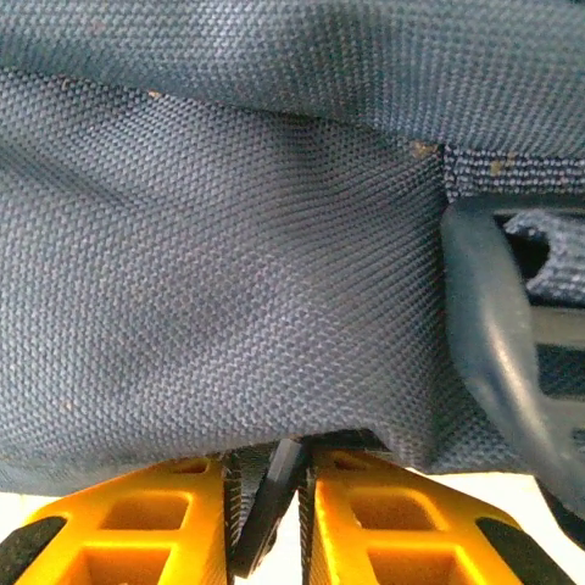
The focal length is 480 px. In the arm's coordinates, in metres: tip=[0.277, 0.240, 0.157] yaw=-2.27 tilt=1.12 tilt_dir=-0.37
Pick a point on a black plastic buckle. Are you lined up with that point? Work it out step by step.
Black plastic buckle: pixel (496, 329)
Where the gripper would land if lowered straight down: (271, 462)
Error right in the image ≈ 0.048 m
Error up in the image ≈ 0.008 m
Image right, in the arm's axes = (cos(yaw), sin(yaw)) = (cos(-2.27), sin(-2.27)) = (-0.644, -0.765)
Image up, in the arm's axes = (-sin(yaw), cos(yaw)) = (0.765, -0.644)
Move = error right · image right + error up · image up = 0.048 · (-0.644, -0.765) + 0.008 · (0.765, -0.644) = (-0.025, -0.042) m
Goal = tip + move = (0.277, 0.240) + (-0.025, -0.042) = (0.252, 0.198) m
Distance to move = √((-0.025)² + (-0.042)²) = 0.049 m
Lined up (within 0.02 m)? 0.049 ≥ 0.02, so no
